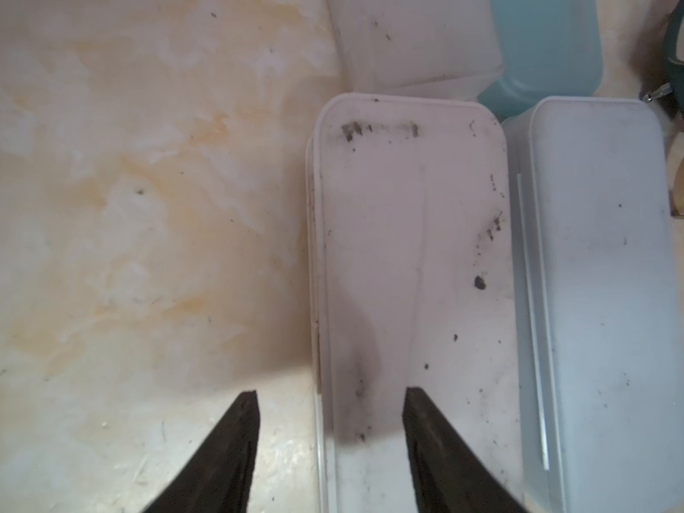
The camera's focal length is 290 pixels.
- straight-line distance the point at [563, 239] to the point at [241, 113] (millimetres): 163
- distance from camera to the point at [650, 72] (millimetres): 206
- depth difference (the point at [579, 228] farther than the point at [374, 484]) (millimetres): 39
- distance from camera to the point at [233, 46] (millimetres): 131
- Distance (the point at [650, 72], the point at [165, 451]) (millimetres): 356
- which farther the point at [165, 451] vs the point at [563, 239]: point at [563, 239]
- camera range to the point at [241, 113] (millimetres): 131
